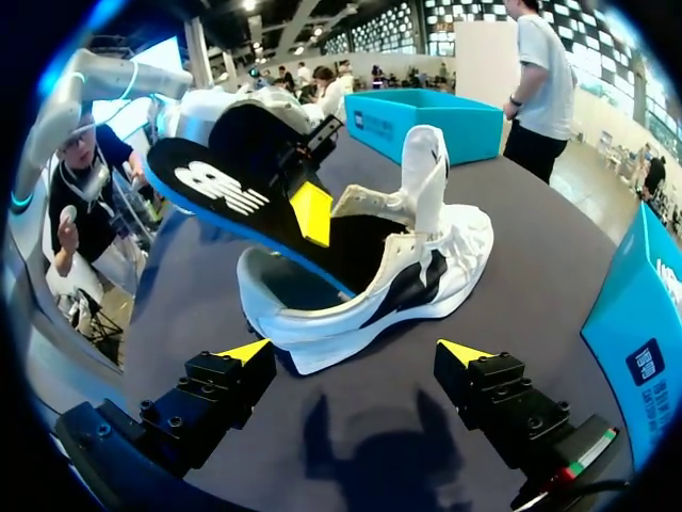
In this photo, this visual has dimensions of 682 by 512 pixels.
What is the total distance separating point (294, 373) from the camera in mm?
199

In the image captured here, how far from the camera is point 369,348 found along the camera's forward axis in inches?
8.34

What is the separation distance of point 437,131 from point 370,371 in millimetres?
214

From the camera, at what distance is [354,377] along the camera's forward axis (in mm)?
193

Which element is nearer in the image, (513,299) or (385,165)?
(513,299)

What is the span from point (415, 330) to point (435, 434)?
0.11 m

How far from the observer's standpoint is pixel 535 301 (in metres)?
0.21

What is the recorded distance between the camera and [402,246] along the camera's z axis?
159 millimetres

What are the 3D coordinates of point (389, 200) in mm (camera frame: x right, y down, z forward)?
(29, -55, 190)

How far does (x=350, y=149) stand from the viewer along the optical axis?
55.1 cm

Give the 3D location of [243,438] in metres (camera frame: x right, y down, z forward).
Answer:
(-0.112, 0.176, 0.150)

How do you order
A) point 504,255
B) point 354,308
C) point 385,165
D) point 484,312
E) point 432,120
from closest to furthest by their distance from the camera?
point 354,308 < point 484,312 < point 504,255 < point 432,120 < point 385,165

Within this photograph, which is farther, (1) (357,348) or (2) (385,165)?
(2) (385,165)

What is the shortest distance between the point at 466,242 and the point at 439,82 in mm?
7183

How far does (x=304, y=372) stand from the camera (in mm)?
191

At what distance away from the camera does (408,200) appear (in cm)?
19.4

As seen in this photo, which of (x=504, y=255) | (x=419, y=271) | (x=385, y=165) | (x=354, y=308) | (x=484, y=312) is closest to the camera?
(x=354, y=308)

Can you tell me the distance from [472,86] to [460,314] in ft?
19.50

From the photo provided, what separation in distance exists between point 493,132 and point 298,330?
1.956 feet

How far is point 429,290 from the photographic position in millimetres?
194

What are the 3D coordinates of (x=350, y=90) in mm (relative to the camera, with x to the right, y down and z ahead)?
(-69, -1998, 2049)

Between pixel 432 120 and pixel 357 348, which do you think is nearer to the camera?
pixel 357 348

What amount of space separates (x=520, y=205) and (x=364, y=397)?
418 millimetres
